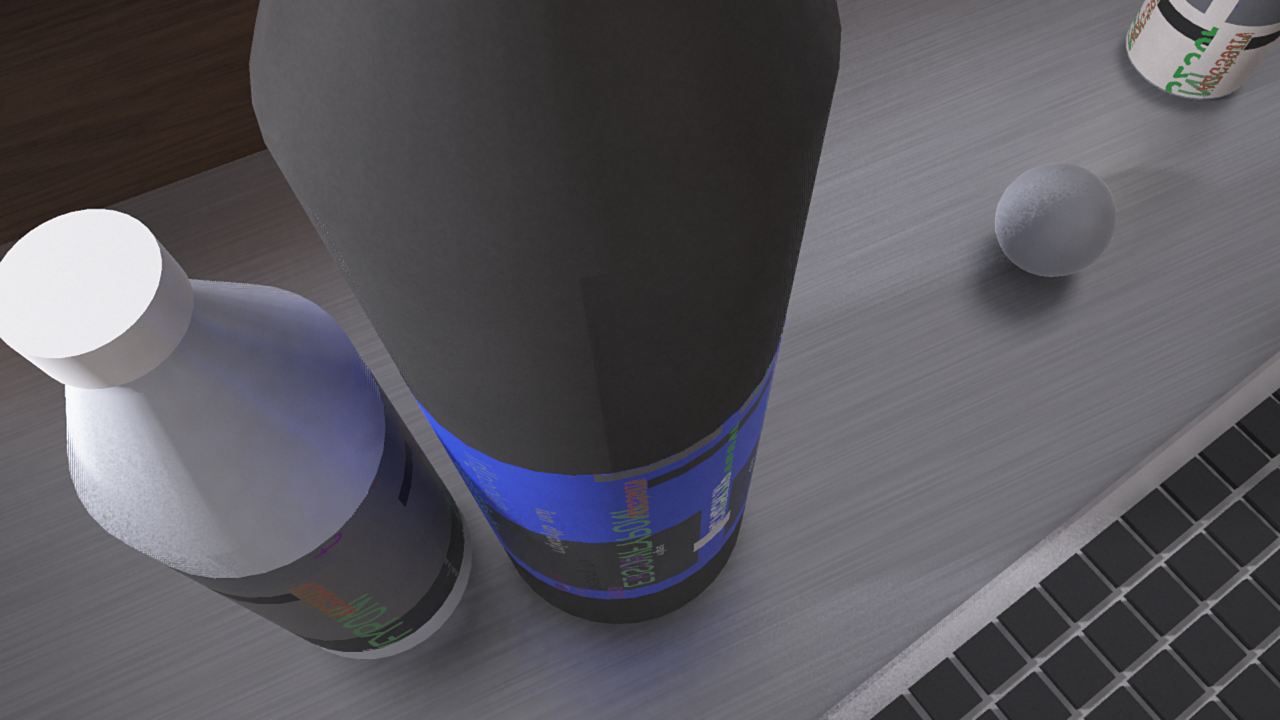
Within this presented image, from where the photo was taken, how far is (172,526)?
0.684ft

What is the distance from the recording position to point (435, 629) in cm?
33.9

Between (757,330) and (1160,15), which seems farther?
(1160,15)

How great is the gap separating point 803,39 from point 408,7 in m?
0.053

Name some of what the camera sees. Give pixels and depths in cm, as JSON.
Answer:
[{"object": "bottle", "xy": [236, 438], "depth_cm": 20.2}]

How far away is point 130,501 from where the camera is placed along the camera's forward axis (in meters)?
0.206

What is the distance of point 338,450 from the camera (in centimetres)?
22.1

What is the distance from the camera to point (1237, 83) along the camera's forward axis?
41.7cm

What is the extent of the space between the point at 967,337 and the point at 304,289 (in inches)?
10.30

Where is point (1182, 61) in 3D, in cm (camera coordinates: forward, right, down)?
(40.9, 22.2, -12.2)

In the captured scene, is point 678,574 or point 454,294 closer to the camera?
point 454,294

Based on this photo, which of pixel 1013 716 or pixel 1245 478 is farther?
pixel 1245 478

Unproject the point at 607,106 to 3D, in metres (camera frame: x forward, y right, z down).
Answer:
(0.117, -0.004, -0.030)

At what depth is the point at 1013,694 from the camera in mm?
310

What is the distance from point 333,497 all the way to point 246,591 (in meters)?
0.042

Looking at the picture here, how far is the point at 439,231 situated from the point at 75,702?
0.294 meters

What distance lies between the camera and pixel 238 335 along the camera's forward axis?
201 millimetres

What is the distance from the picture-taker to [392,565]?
27.5 centimetres
